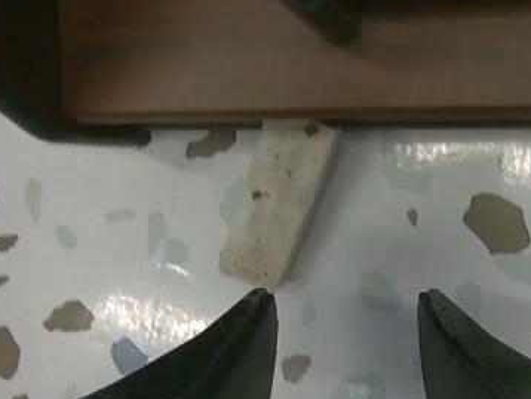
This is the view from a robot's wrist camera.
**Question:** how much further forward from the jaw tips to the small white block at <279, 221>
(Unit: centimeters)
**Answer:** The forward distance from the fingertips along the approach axis to the small white block at <279, 221> is 3.1 centimeters.

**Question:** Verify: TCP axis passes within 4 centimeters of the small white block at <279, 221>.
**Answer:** yes

